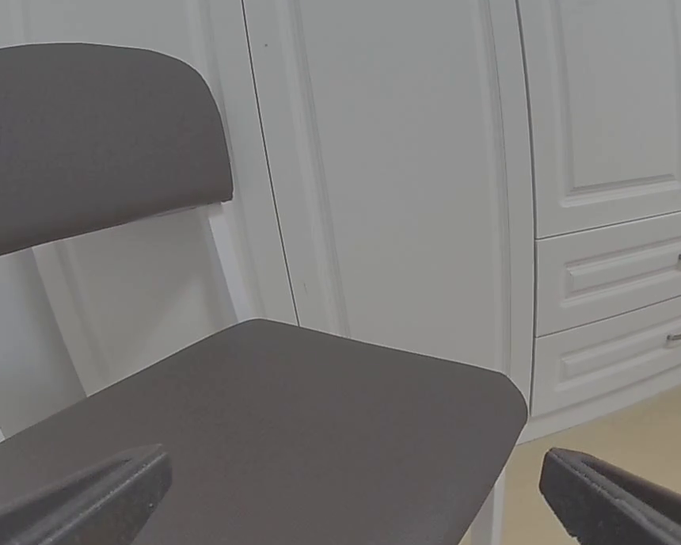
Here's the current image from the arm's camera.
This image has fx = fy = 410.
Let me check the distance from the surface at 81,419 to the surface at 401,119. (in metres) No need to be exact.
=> It comes to 0.53 meters.
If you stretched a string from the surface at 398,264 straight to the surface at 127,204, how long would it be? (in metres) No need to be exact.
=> The distance is about 0.39 meters.
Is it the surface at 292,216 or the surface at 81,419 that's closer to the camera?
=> Going with the surface at 81,419.
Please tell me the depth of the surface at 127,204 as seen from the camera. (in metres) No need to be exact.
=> Looks like 0.41 meters.
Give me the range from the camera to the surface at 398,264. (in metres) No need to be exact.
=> Depth: 0.62 meters.
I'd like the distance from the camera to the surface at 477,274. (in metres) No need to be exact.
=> It's about 0.64 meters away.
